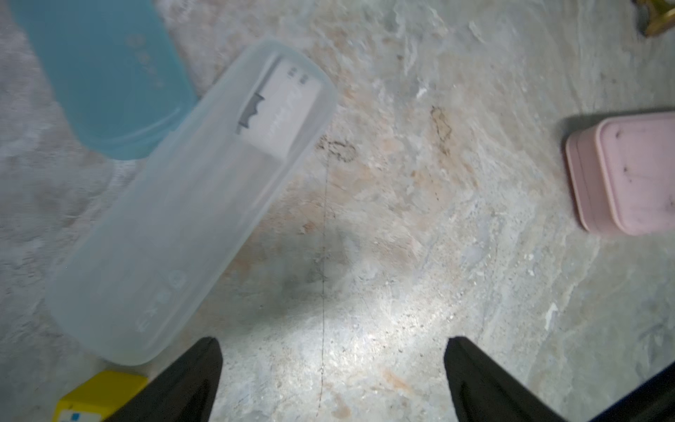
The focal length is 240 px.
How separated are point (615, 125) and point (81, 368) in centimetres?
41.3

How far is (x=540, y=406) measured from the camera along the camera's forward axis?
62 millimetres

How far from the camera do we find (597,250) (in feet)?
0.672

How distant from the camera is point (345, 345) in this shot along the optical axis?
173mm

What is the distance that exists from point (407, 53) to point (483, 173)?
4.64 inches

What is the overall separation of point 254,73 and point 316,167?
84mm

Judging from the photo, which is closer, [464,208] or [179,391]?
[179,391]

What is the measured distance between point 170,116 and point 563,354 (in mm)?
340

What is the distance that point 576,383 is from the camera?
0.187m

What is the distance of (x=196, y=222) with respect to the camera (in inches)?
6.41

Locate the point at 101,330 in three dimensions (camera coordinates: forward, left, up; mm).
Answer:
(151, 149, -71)

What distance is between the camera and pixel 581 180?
199 millimetres

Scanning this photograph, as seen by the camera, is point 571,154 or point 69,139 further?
point 571,154

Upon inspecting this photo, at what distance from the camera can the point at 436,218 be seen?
7.56 inches

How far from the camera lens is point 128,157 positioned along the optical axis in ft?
0.525

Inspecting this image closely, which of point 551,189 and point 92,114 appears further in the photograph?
point 551,189

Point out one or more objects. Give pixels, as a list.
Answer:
- clear pencil case (182, 218)

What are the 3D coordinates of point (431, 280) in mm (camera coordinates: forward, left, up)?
(186, -77, -50)
